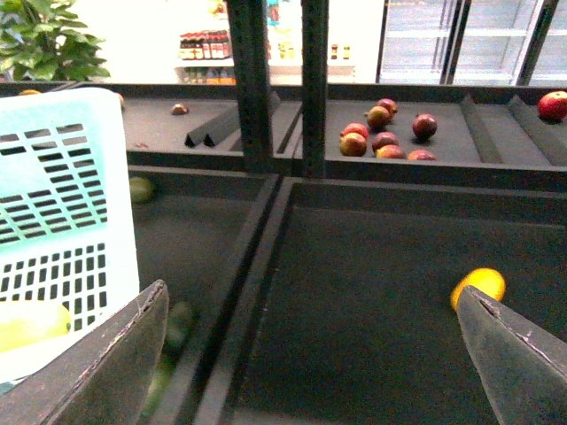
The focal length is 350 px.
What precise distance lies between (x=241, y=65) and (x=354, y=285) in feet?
1.69

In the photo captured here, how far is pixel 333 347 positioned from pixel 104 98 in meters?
0.46

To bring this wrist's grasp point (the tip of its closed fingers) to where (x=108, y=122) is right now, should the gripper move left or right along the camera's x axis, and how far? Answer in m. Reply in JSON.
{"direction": "left", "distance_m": 0.184}

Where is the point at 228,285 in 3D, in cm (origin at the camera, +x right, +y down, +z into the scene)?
(-9.4, 11.6, 59.6)

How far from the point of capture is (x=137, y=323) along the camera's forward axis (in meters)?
0.08

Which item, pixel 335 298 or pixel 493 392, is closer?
pixel 493 392

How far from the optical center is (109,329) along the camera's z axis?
0.254 ft

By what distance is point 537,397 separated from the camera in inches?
2.87

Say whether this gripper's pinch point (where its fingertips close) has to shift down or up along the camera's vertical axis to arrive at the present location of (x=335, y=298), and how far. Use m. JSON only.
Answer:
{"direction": "down", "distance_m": 0.126}

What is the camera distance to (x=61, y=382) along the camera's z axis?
6.4cm

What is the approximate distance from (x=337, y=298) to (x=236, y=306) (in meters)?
0.18

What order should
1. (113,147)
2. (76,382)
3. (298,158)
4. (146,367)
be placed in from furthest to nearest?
(298,158), (113,147), (146,367), (76,382)

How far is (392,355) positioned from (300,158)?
1.681ft

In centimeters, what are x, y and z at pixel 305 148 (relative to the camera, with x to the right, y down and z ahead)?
(5.2, -16.7, 86.2)

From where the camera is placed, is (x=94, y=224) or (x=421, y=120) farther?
(x=421, y=120)

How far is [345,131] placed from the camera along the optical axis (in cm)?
111.4

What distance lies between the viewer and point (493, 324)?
0.08m

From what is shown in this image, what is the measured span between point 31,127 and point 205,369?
0.36 m

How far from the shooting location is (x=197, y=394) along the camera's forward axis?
0.45 meters

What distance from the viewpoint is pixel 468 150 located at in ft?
3.47

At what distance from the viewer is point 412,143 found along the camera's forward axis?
1.10 m

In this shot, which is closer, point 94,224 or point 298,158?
point 94,224

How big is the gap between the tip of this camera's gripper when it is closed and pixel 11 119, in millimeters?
389

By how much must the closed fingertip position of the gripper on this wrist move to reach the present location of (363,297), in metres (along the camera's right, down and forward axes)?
(0.138, 0.124, 0.544)

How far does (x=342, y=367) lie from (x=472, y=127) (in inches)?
39.60

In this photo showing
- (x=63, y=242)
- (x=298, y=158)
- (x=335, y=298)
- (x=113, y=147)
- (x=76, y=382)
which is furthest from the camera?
(x=298, y=158)

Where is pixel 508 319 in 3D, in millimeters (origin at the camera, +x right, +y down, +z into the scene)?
(53, 24, 82)
